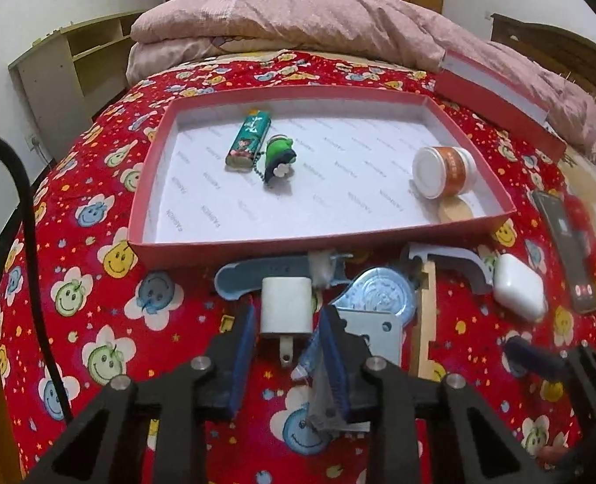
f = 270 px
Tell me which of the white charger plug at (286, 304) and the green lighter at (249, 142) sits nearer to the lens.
the white charger plug
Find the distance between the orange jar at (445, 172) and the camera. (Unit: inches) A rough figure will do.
about 7 inches
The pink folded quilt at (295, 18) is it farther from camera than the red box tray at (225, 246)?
yep
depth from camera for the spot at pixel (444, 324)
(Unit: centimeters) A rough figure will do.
about 15 centimeters
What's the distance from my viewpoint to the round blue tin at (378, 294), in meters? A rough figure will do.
about 0.14 meters
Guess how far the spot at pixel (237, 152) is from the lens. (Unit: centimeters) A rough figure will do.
about 20 centimeters
